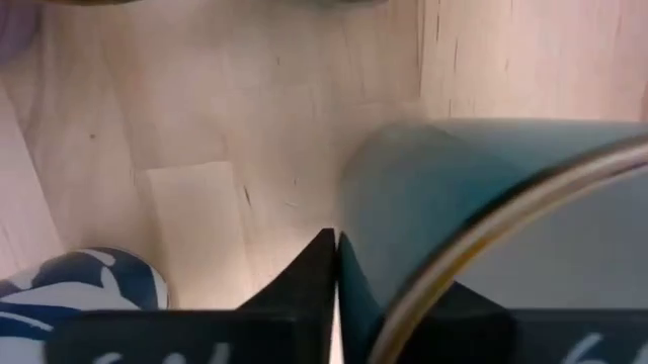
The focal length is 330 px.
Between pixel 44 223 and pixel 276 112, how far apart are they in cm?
12.6

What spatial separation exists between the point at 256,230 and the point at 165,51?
0.091 meters

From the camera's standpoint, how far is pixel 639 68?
0.155 m

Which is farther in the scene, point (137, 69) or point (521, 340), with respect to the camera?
point (137, 69)

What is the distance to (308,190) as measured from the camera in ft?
0.529

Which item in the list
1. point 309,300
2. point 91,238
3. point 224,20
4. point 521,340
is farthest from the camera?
point 91,238

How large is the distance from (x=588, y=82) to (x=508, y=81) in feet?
0.131

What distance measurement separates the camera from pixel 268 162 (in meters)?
0.156

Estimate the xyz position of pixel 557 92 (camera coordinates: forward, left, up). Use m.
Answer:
(0.155, -0.113, 0.044)

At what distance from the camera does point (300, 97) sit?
14.9 centimetres

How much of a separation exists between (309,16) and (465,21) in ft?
0.227

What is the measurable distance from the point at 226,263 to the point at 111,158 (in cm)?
7.4

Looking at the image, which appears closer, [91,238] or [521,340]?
[521,340]

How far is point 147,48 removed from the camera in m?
0.139

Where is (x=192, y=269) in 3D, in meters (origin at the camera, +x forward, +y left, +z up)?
(0.169, 0.066, -0.044)

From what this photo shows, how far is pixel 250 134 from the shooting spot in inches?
5.99

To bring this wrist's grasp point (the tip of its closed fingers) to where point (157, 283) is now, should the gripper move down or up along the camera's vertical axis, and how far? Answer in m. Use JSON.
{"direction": "down", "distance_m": 0.032}

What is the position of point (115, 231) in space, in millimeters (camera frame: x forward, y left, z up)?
(161, 101, -24)

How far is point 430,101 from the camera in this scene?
15.3cm

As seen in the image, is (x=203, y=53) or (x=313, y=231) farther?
(x=313, y=231)

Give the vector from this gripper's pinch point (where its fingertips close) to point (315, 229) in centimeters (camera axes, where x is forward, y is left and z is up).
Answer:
(5.8, 1.3, -0.5)

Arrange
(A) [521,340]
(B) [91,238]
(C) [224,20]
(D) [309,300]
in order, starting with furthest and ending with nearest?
(B) [91,238], (C) [224,20], (D) [309,300], (A) [521,340]

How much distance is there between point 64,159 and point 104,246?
0.150 ft

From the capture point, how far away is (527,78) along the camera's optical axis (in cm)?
15.3

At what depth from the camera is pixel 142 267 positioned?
16.1 centimetres

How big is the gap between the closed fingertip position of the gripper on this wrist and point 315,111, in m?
0.068

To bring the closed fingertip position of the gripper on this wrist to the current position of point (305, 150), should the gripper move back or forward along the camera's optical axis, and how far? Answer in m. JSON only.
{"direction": "forward", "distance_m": 0.047}
